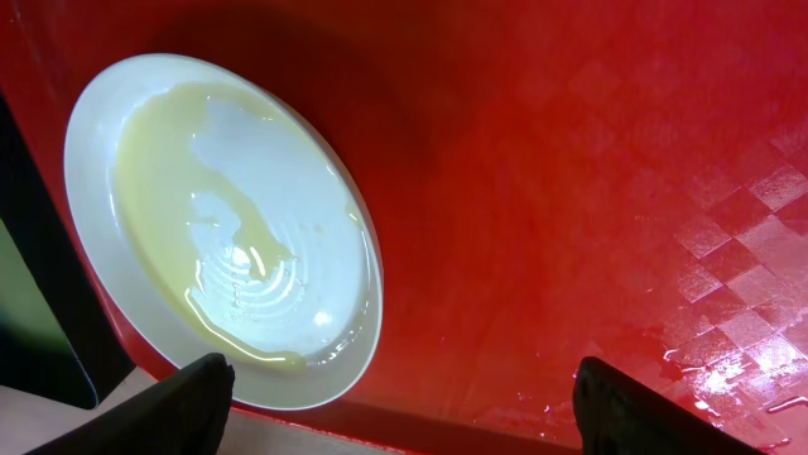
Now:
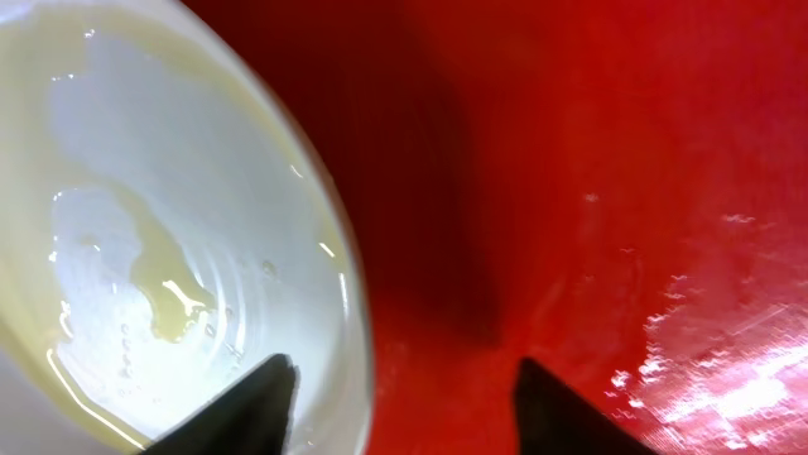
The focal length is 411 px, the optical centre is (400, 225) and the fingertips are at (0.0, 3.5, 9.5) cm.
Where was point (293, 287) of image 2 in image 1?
[333, 240]
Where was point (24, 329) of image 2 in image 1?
[170, 280]
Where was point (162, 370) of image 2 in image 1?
[257, 302]
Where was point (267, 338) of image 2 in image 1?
[321, 275]
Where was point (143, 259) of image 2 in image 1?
[243, 230]
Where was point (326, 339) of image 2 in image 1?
[356, 274]
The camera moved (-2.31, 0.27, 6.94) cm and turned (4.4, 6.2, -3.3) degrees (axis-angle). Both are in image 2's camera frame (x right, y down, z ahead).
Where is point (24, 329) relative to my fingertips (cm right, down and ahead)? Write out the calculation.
Match in image 1: (170, 280)
Lens distortion: small
Corrected for the turn = (170, 280) rotated by (-4.4, -6.2, 3.3) degrees = (100, 302)
Shift in x = 100 − 24 = 76 px
Pixels from centre = 100 − 400 = -300 px
Depth = (focal length × move right − pixels from centre × move ahead) ÷ shift = (411 × (-2.31) − (-300) × 6.94) ÷ 76 = (-949.41 − (-2082)) ÷ 76 = 1132.59 ÷ 76 = 14.9 cm
Right of the camera ≈ -13.8 cm
Down from the camera ≈ 3.8 cm
Offset = (right, down, depth) − fingertips = (-13.8, 3.8, 14.9) − (0.0, 3.5, 9.5) = (-13.8, 0.3, 5.4) cm
Between the fingers? no
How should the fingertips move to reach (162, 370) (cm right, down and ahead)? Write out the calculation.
Match in image 1: (257, 302)
Lens distortion: small
Corrected for the turn = (257, 302) rotated by (-4.4, -6.2, 3.3) degrees = (196, 329)
Shift in y = 329 − 370 = -41 px
Pixels from centre = 329 − 225 = 104 px
Depth = (focal length × move down − pixels from centre × move ahead) ÷ shift = (411 × 0.27 − 104 × 6.94) ÷ (-41) = (110.97 − 721.76) ÷ (-41) = -610.79 ÷ (-41) = 14.9 cm
Right of the camera = (x − centre x) × depth ÷ focal length = (162 − 400) × 14.9 ÷ 411 = -8.6 cm
Down from the camera = (y − centre y) × depth ÷ focal length = (370 − 225) × 14.9 ÷ 411 = 5.3 cm
Offset = (right, down, depth) − fingertips = (-8.6, 5.3, 14.9) − (0.0, 3.5, 9.5) = (-8.6, 1.8, 5.4) cm
Between the fingers? no
